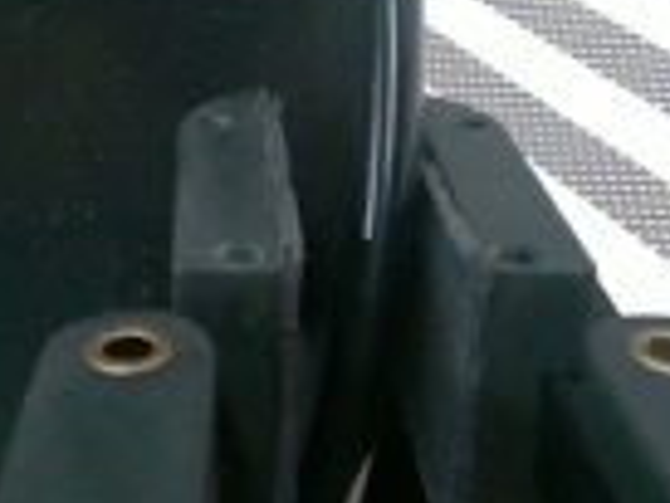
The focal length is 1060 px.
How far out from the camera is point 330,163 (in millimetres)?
106

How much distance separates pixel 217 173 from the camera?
89 mm

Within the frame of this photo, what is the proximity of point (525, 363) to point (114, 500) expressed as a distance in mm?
33

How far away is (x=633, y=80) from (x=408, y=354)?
0.445 feet

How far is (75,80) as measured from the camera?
0.182 m

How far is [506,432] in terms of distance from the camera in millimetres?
81

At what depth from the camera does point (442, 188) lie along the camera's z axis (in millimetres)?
88

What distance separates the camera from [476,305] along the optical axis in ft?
0.253

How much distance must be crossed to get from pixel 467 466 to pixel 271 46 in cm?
6.9

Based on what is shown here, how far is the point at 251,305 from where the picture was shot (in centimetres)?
7.6

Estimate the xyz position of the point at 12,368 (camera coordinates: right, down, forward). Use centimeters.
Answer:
(-5.7, 2.0, 18.5)

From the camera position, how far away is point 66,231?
0.181 metres

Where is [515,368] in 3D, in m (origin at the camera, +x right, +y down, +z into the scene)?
(0.013, 0.008, 0.079)

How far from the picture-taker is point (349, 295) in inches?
3.56

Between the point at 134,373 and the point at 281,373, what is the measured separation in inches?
0.48

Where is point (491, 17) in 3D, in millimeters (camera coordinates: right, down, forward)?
(34, -51, 230)
